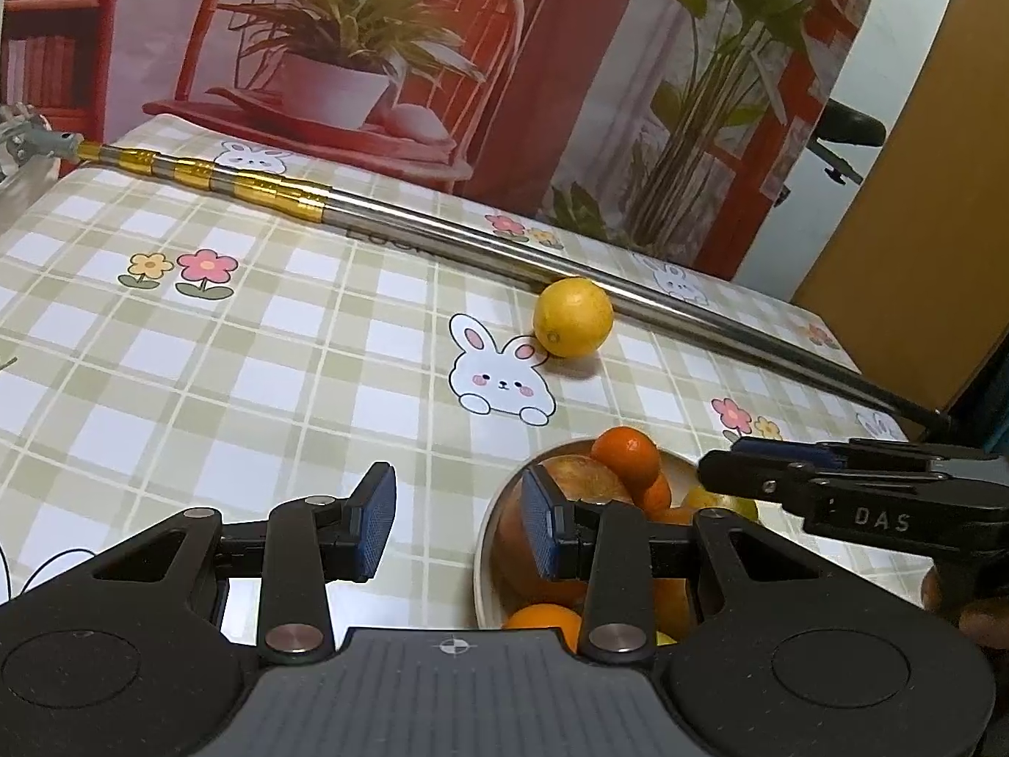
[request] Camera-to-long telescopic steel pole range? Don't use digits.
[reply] Seventeen inches.
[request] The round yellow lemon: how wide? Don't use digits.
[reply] Two inches.
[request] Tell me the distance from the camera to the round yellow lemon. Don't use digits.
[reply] Fourteen inches.
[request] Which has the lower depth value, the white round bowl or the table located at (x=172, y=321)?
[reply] The white round bowl.
